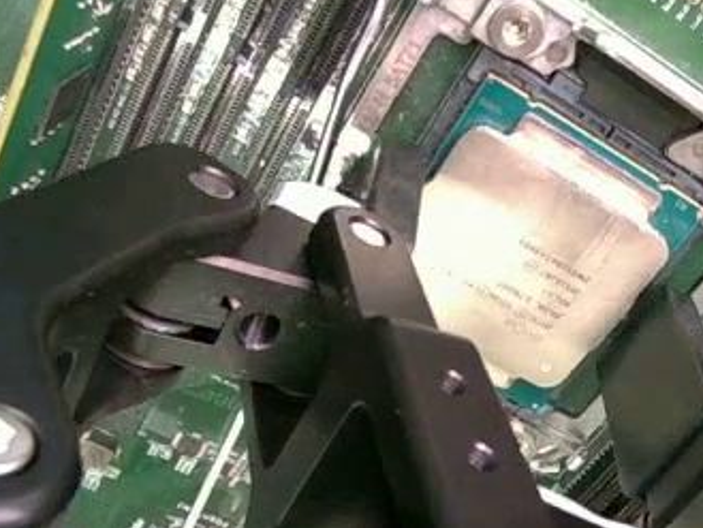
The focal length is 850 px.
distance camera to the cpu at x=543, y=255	6 inches.
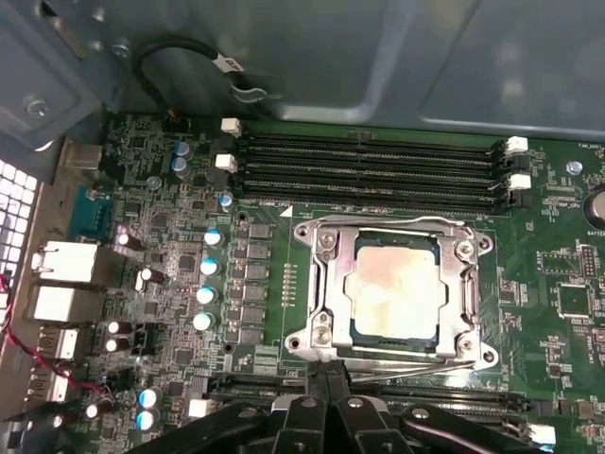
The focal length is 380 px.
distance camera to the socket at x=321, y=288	7 inches.
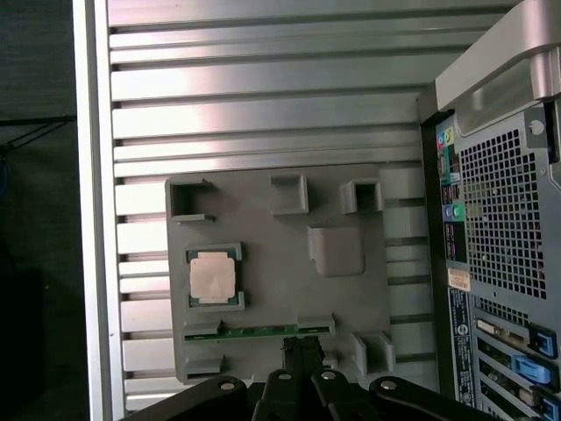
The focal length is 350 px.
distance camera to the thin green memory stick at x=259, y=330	13 inches.
